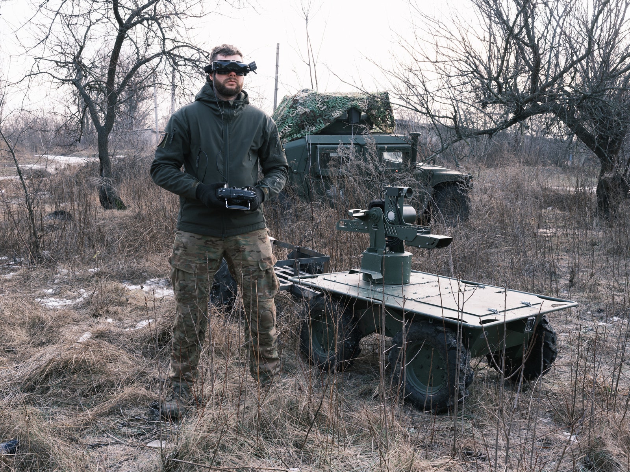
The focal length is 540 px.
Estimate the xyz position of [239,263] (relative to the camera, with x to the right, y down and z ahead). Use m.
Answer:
(-0.42, 0.15, 3.00)

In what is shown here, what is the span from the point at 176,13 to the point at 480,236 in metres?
7.23

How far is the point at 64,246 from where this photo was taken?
688cm

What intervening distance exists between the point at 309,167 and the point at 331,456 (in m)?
6.44

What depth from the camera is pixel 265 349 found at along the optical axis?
3.04 m

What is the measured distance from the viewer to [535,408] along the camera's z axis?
9.30 feet

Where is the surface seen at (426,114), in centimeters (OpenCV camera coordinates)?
(161, -176, 784)

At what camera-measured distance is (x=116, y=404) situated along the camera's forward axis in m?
3.17

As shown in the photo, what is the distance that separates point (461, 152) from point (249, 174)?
282 inches

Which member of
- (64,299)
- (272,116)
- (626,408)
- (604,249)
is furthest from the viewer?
(272,116)

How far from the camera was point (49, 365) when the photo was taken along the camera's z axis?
349 cm

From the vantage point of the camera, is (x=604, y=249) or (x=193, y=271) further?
(x=604, y=249)

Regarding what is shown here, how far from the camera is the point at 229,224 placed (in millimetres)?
2932

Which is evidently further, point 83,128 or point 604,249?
point 83,128

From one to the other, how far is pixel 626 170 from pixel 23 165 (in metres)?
10.7

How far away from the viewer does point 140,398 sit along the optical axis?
3.26m

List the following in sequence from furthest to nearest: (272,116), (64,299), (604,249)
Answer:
1. (272,116)
2. (604,249)
3. (64,299)

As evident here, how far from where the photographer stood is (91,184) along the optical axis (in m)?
10.6

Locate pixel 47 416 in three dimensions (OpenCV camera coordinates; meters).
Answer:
(-1.49, 1.01, 3.03)

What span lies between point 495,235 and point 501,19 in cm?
333

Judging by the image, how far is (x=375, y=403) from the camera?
3.25m

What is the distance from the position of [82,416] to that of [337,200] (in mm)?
3812

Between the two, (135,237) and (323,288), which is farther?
(135,237)
